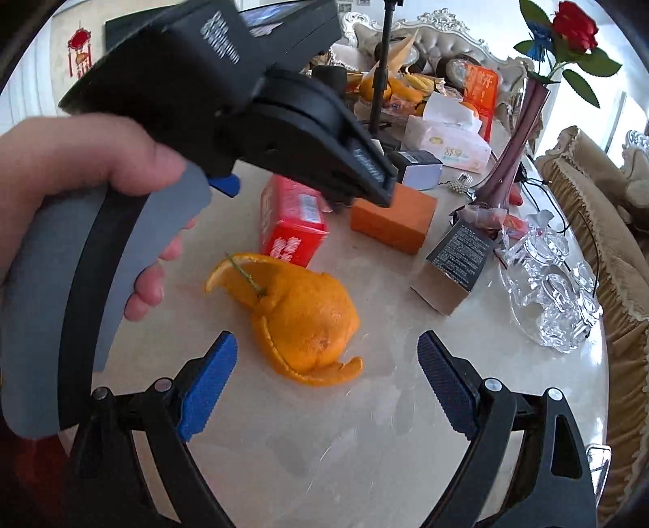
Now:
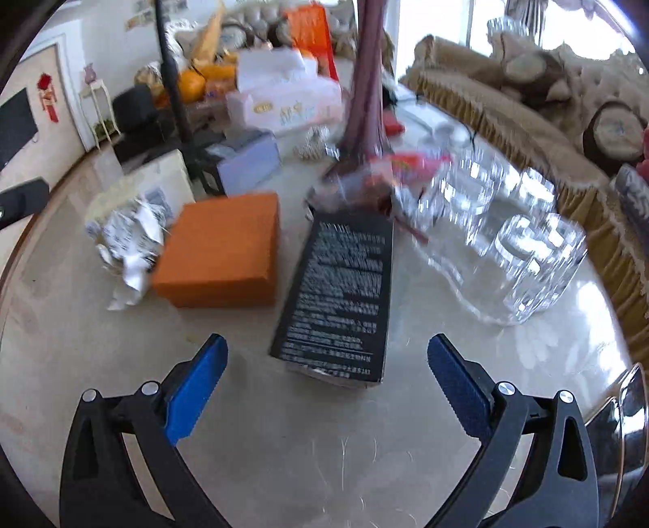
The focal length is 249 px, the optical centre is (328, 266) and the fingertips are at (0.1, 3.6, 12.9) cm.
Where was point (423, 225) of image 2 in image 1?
[508, 260]
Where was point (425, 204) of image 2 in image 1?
[513, 249]
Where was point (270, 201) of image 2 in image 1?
[433, 201]
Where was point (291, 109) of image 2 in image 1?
[453, 150]
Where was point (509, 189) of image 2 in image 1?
[567, 266]
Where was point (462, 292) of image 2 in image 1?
[515, 308]
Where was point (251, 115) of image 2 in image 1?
[426, 142]
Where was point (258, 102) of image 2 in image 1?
[434, 135]
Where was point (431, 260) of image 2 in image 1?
[504, 282]
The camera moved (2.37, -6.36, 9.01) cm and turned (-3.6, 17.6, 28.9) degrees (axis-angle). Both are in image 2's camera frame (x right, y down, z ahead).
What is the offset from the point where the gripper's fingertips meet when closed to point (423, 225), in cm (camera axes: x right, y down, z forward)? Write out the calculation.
Same point in image 1: (508, 260)
Lens distortion: too large to triangulate
Depth by eye ≈ 15.8 cm
Right of the camera ≈ 6.4 cm
Down from the camera ≈ -2.7 cm
Offset = (right, down, depth) − fingertips = (6.4, -2.7, 15.8) − (0.1, 3.6, 12.9) = (6.3, -6.3, 2.9) cm
Between the fingers? no
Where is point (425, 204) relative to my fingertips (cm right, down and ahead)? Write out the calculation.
Same point in image 1: (513, 249)
Lens distortion: too large to triangulate
Depth by eye ≈ 15.1 cm
Right of the camera ≈ 6.3 cm
Down from the camera ≈ -4.0 cm
Offset = (right, down, depth) − fingertips = (6.3, -4.0, 15.1) − (0.1, 3.6, 12.9) = (6.2, -7.6, 2.2) cm
Between the fingers? no
